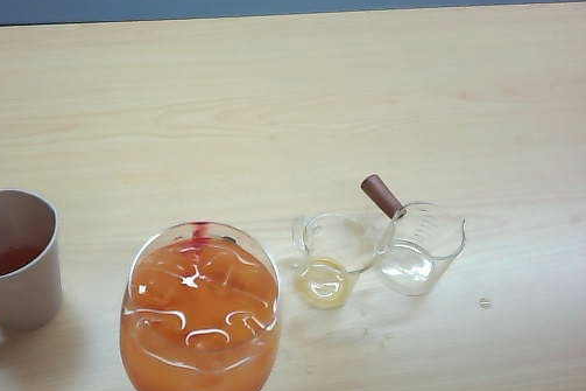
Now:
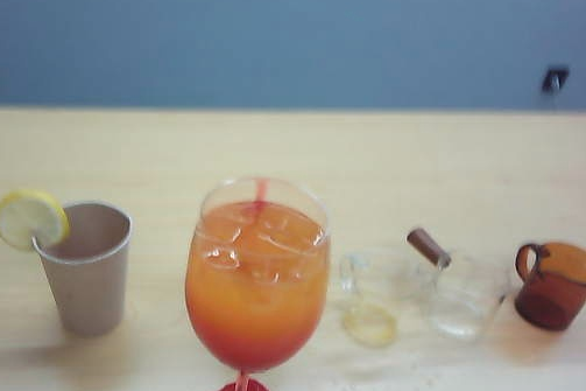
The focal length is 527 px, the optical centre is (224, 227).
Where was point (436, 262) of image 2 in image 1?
[391, 214]
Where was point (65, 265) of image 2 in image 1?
out of view
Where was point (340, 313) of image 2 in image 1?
[293, 274]
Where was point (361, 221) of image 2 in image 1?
[313, 157]
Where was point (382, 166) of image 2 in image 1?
[335, 83]
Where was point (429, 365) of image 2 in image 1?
[381, 325]
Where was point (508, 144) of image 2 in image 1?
[467, 45]
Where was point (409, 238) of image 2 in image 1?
[363, 185]
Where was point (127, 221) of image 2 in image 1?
[52, 215]
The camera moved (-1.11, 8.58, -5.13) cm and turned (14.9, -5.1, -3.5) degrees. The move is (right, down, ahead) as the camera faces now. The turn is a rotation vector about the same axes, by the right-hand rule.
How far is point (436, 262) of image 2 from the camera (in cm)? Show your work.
Match in image 1: (391, 214)
Lens distortion: small
With the camera's turn undone = (391, 214) rotated by (-14.9, 5.1, 3.5) degrees = (447, 368)
Disparity in y = 368 - 262 = 106 px
Pixels from centre = 368 - 227 = 141 px
Depth = (focal length · move down - pixels from centre · move ahead) / disparity = (527 · 8.58 - 141 · (-5.13)) / 106 = (4521.66 - (-723.33)) / 106 = 5244.99 / 106 = 49.5 cm
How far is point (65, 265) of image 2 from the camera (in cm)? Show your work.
Match in image 1: out of view, so can't triangulate
Depth ≈ 38.4 cm
